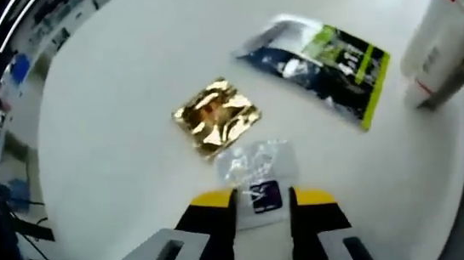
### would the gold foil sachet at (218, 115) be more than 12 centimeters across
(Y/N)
N

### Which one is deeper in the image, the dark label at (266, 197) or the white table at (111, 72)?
the white table

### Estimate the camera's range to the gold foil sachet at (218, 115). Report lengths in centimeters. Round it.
roughly 16 centimeters

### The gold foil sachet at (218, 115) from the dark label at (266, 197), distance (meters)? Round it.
roughly 0.08 meters

